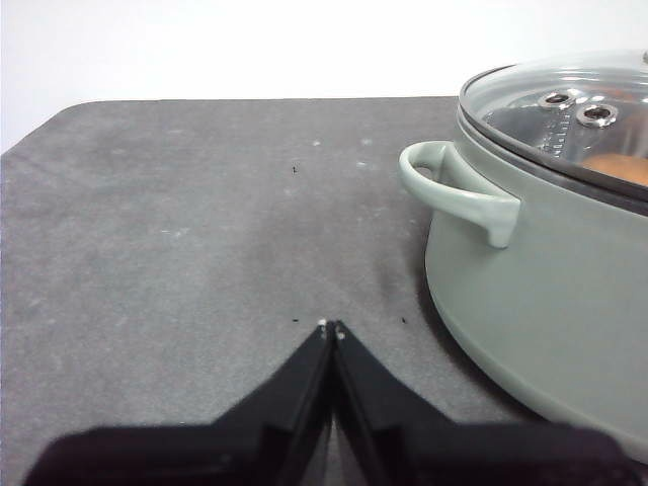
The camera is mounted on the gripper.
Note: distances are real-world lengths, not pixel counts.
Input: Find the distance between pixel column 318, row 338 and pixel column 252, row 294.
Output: 8.9 inches
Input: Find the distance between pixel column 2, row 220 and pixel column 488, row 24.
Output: 27.1 inches
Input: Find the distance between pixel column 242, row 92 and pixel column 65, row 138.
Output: 10.6 inches
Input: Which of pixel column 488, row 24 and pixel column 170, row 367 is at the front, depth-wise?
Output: Pixel column 170, row 367
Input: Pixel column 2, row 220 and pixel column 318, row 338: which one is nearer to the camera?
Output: Pixel column 318, row 338
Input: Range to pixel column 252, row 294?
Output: 13.3 inches
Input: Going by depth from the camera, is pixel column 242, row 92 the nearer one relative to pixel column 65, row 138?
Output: Nope
